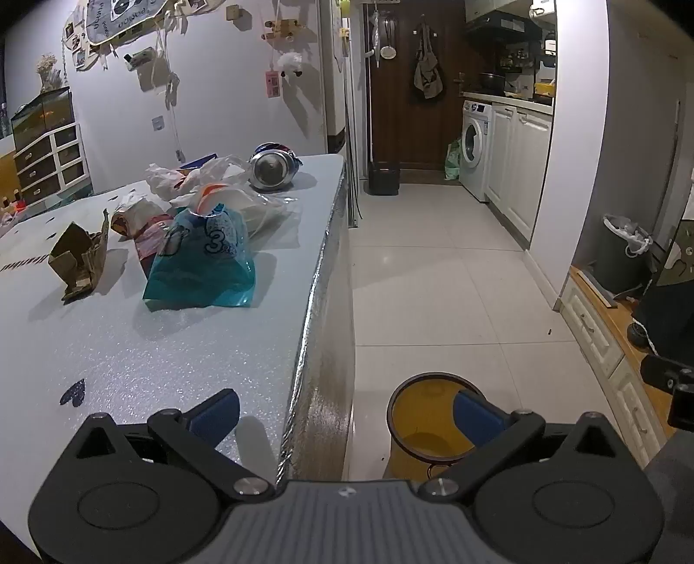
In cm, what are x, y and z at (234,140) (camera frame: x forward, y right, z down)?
(103.0, -41.8, -65.9)

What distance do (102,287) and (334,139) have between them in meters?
1.034

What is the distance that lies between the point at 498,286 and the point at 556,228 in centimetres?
43.6

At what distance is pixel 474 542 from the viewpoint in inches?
1.66

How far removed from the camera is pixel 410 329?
1.302 meters

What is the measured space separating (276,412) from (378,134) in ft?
10.482

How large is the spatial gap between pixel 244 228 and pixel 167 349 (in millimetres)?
126

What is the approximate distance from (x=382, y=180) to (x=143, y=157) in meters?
1.850

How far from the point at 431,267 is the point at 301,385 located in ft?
5.214

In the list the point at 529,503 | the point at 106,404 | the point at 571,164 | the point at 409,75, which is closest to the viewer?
the point at 529,503

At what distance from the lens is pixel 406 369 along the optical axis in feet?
3.768

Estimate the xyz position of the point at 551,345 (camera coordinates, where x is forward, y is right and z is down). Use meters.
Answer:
(1.186, 0.879, 0.121)

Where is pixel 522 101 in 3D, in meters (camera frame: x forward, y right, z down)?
(1.377, 1.033, -1.264)

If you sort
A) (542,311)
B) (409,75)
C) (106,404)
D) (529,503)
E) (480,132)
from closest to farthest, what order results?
(529,503) → (106,404) → (542,311) → (480,132) → (409,75)

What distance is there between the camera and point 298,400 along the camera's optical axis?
16.4 centimetres

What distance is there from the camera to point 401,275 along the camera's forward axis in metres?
1.604

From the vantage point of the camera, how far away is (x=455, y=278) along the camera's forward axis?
5.167 ft

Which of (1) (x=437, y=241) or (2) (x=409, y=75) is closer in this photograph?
(1) (x=437, y=241)

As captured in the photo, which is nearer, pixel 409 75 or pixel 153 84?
pixel 153 84

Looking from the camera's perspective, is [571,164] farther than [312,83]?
Yes

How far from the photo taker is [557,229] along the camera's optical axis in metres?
1.288

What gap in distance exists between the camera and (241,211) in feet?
0.943

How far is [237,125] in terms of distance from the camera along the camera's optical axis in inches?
38.98
